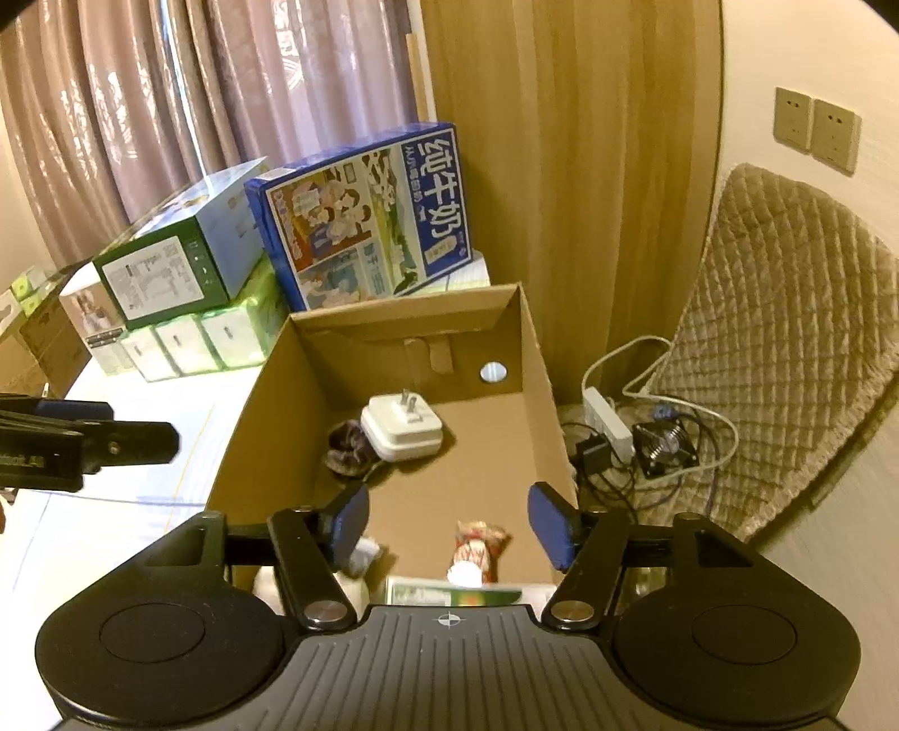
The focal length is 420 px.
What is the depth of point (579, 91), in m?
0.505
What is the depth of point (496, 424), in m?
0.411
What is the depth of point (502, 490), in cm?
35.8
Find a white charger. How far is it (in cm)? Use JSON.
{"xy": [400, 425], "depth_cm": 36.6}
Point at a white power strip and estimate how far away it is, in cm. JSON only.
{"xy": [600, 415], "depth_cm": 71.1}
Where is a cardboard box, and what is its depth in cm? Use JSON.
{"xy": [332, 359], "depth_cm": 39.5}
